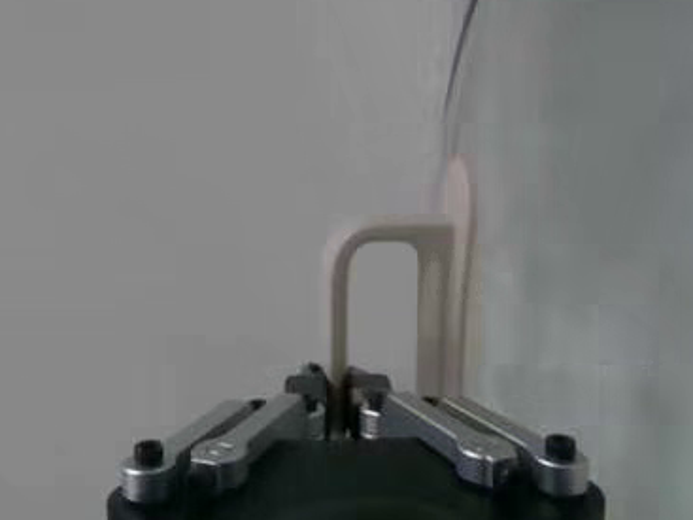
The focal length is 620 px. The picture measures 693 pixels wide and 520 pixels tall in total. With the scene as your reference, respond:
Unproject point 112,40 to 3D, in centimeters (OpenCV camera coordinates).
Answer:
(-21.6, -20.1, 54.7)

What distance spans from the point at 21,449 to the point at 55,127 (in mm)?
302

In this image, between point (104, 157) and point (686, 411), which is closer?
point (686, 411)

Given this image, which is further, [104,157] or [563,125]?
[104,157]

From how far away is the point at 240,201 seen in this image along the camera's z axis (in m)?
0.58

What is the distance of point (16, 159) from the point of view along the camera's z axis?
551 mm

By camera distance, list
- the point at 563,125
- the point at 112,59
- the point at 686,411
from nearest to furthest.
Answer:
the point at 686,411 → the point at 563,125 → the point at 112,59

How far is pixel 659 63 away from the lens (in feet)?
0.80

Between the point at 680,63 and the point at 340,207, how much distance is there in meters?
0.37

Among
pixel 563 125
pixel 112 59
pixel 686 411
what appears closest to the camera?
pixel 686 411

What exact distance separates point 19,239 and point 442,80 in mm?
418

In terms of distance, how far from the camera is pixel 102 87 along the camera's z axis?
0.55 metres

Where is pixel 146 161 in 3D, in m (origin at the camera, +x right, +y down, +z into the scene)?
(-0.188, -0.092, 0.565)

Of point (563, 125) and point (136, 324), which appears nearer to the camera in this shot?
point (563, 125)

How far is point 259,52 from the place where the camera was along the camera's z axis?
21.98 inches

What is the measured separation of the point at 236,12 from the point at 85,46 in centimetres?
14.3

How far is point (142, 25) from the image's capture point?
1.795ft

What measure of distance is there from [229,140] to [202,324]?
173 millimetres

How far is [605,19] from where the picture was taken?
285mm

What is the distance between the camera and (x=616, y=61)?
27.4 centimetres

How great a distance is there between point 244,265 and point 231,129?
0.13 metres

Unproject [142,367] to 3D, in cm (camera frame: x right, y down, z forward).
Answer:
(-19.2, 10.1, 57.3)

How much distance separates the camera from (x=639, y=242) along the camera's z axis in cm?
25.9
